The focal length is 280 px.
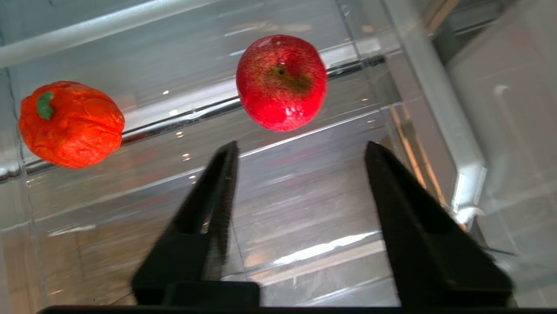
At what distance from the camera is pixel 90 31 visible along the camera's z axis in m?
0.277

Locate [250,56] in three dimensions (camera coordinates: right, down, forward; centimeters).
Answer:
(-2.4, -8.1, 22.6)

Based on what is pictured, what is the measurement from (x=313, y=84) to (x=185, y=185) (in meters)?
0.203

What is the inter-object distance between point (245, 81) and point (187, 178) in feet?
0.536

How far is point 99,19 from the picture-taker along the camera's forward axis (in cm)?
27.2

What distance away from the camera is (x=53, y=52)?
286 millimetres

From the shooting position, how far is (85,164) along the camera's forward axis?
261 mm

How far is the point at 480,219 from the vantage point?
0.256 meters

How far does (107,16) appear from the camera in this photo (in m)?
0.272

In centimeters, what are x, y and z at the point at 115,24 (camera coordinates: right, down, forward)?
(-16.6, -13.3, 27.9)

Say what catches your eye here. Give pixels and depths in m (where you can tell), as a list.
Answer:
- apple (281,83): 0.217 m
- pumpkin-like fruit (70,124): 0.241 m
- drawer floor (283,209)

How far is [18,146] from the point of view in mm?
305

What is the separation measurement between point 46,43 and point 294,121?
0.261 m

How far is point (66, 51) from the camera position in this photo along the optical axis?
283 mm

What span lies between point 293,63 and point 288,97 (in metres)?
0.027
